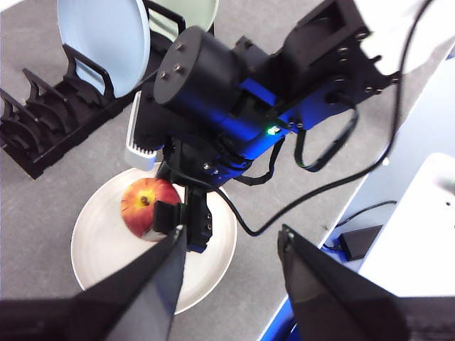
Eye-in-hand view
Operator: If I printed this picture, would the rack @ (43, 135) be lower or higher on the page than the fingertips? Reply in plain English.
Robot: The rack @ (43, 135) is higher in the picture.
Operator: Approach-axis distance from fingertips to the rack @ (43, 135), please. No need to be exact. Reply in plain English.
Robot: 14in from the fingertips.
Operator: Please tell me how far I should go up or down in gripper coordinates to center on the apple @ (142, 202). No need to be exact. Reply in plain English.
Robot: Move 3in down.
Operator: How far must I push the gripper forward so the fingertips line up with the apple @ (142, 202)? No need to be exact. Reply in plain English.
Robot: Close to 8in.
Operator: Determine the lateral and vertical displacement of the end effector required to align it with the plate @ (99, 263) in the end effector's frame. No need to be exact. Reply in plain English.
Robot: Just 6in left and 7in down.
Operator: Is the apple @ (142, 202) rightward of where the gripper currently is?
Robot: no
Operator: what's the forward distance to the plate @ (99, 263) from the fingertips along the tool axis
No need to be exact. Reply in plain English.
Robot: 8in along the approach axis.
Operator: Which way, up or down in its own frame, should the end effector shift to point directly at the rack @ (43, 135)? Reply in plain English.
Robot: You'd move down.
